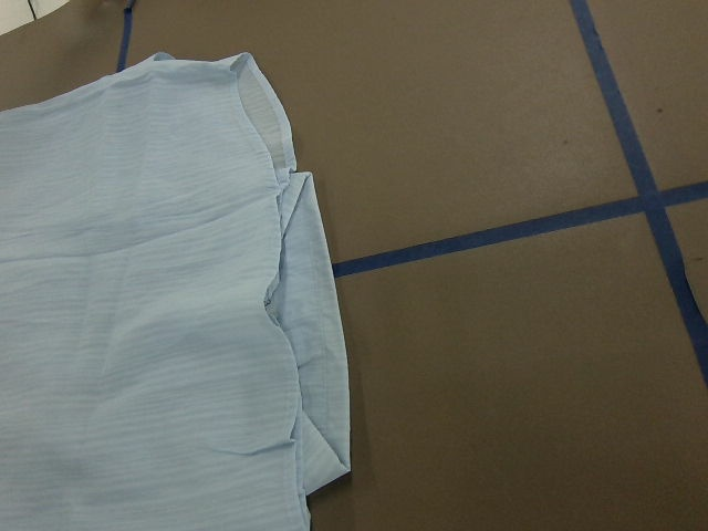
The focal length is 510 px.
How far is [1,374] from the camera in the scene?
0.382 m

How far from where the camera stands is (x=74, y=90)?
1.683 ft

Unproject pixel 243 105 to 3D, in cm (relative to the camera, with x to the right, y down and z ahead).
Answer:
(-9.2, -13.0, 42.1)

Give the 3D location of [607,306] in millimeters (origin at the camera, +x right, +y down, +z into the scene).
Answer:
(133, 23, 269)

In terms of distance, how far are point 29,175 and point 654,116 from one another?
51.8 cm

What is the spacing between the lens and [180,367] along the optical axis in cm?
33.3

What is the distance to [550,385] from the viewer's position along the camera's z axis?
0.263 meters

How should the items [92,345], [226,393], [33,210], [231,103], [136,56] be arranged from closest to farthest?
[226,393]
[92,345]
[231,103]
[33,210]
[136,56]

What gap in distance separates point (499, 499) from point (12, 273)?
408 mm

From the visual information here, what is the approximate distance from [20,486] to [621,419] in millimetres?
374

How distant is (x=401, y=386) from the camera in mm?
288

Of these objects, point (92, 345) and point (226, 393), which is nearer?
point (226, 393)

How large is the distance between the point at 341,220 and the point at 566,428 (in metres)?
0.183

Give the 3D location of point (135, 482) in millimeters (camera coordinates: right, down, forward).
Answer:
(-136, 135, 315)

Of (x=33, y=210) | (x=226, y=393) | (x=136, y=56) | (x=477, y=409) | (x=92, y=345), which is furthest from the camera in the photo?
(x=136, y=56)

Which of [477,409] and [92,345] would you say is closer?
[477,409]

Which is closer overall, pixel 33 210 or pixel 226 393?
pixel 226 393

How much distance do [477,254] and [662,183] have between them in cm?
10.8

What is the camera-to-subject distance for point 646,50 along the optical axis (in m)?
0.320

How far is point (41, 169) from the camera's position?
0.479 metres

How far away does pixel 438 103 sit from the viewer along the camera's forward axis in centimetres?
35.7

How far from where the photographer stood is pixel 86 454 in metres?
0.332

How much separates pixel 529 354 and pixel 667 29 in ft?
0.746
